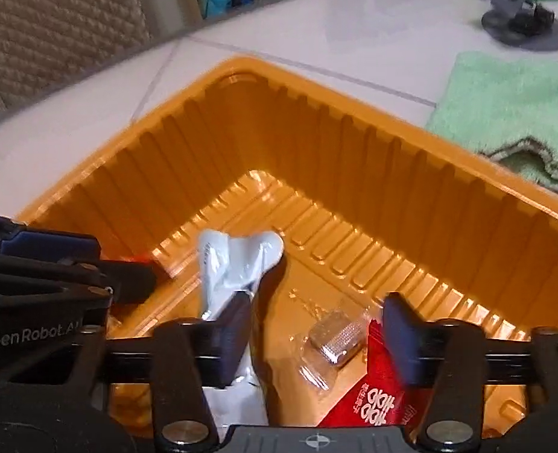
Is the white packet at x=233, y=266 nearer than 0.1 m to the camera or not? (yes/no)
no
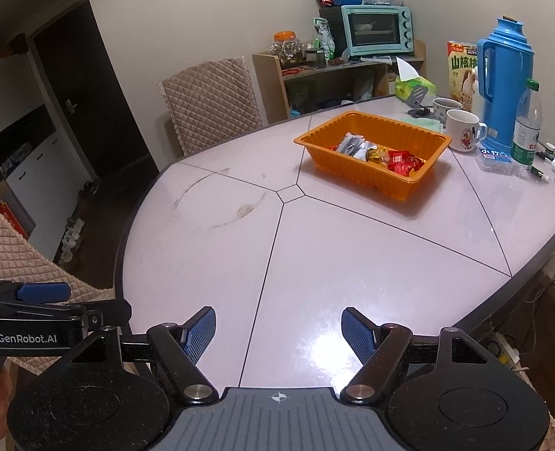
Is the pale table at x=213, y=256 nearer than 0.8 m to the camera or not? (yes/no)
yes
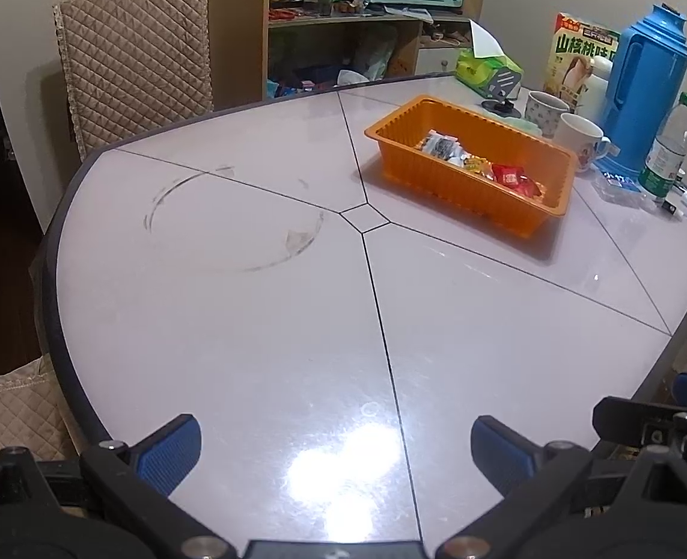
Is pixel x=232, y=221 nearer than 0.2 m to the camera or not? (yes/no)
no
